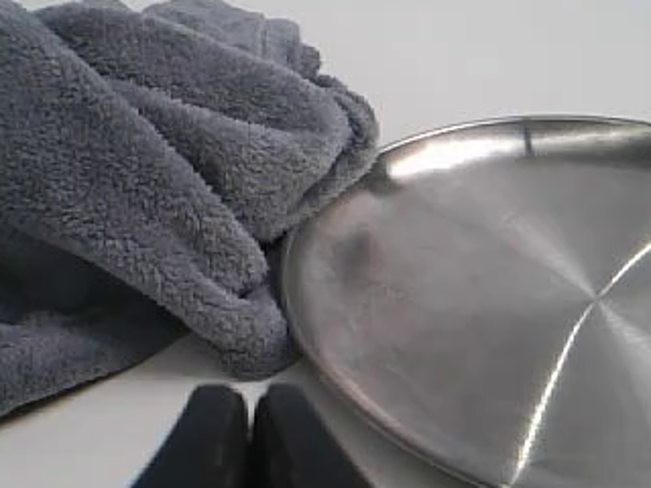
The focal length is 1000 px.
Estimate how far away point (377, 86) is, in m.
0.591
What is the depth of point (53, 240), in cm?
36.1
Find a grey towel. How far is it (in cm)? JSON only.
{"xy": [64, 188], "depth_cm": 36.2}
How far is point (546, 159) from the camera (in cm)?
49.6
